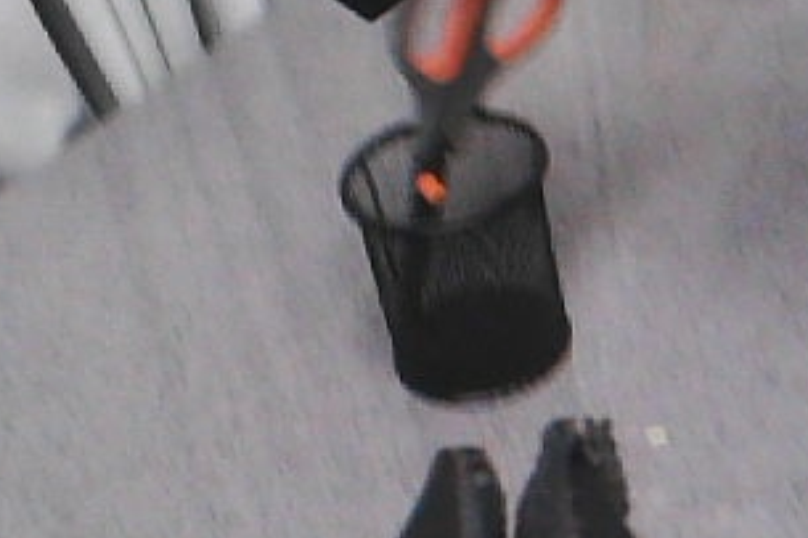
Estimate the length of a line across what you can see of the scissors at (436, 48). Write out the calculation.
Physical span ≈ 4.4 cm
Edge pixels: (394, 22), (489, 81)
Apparent span = sqrt((489 - 394)^2 + (81 - 22)^2) = 112 px
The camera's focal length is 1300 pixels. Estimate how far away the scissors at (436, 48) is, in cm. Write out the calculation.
Depth = focal length * physical span / apparent span = 1300 * 4.4 / 112 = 51.1 cm
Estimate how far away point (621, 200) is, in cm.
67.2
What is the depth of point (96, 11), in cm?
83.7
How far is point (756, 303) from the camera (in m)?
0.587
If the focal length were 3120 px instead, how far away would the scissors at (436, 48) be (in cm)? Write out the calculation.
Depth = focal length * physical span / apparent span = 3120 * 4.4 / 112 = 122.6 cm
